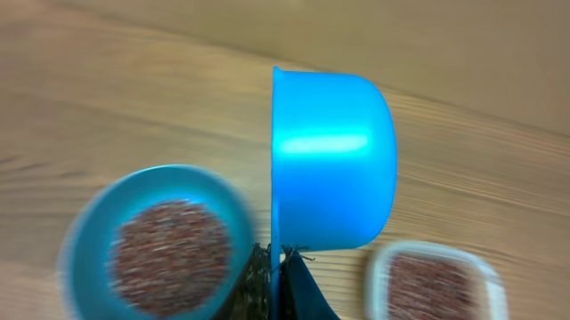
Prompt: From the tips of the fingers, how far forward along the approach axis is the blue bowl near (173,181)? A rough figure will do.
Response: 20 centimetres

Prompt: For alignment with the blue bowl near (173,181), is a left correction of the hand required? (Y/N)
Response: Y

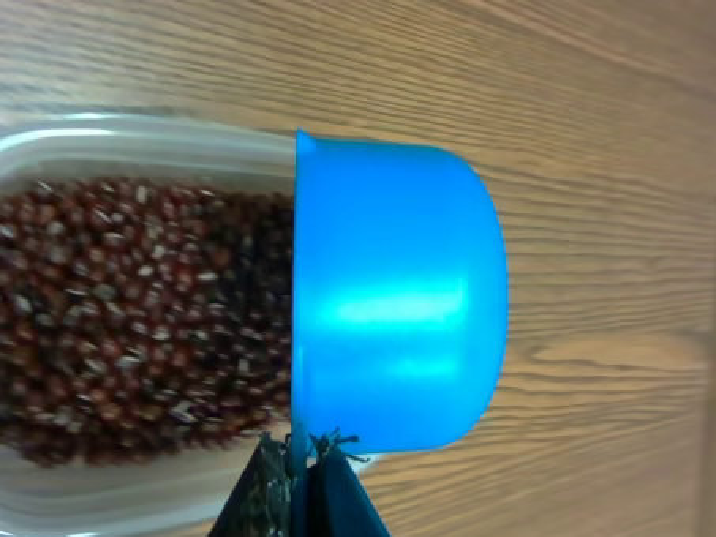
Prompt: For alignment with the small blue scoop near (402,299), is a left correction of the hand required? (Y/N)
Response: N

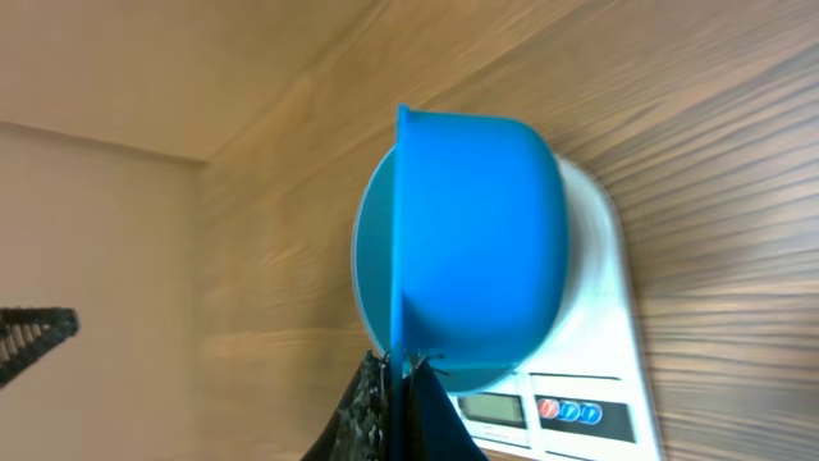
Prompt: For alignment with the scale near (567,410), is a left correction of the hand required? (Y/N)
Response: N

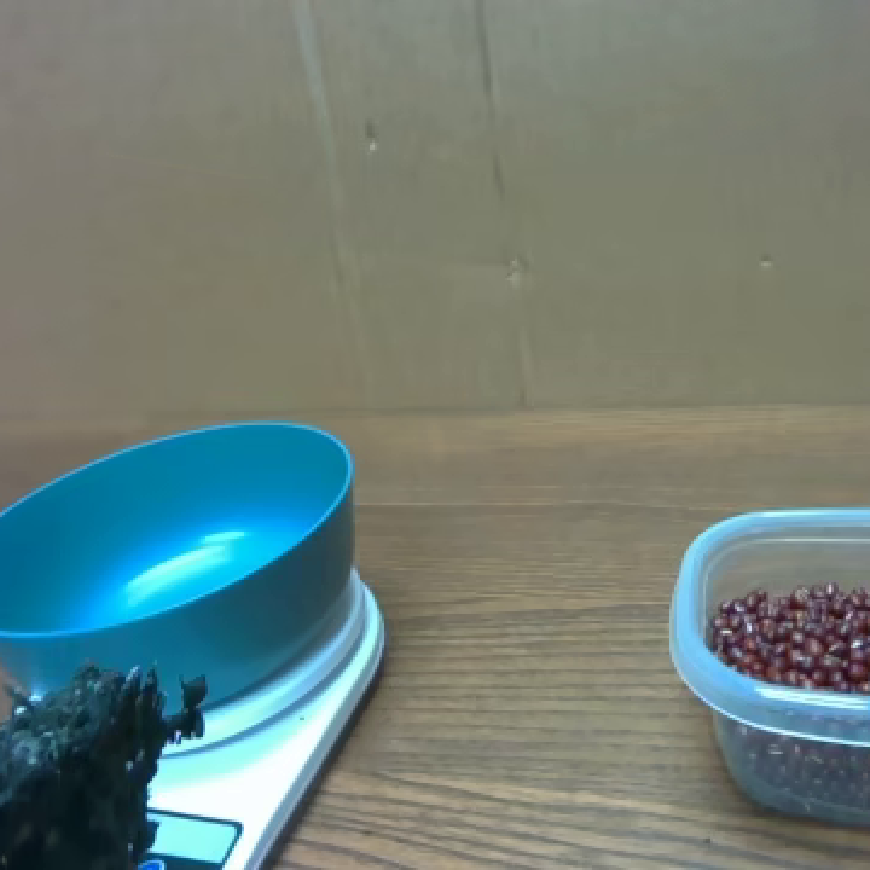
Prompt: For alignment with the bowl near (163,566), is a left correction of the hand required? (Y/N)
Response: Y

